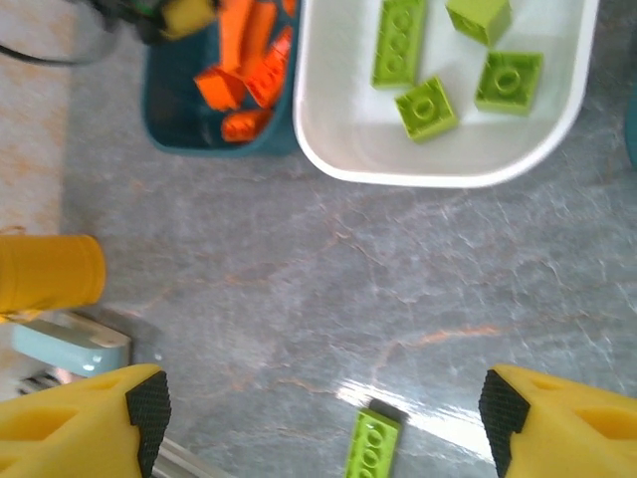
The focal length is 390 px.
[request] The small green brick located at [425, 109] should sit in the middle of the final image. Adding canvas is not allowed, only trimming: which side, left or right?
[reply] left
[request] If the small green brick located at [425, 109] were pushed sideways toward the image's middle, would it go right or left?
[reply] left
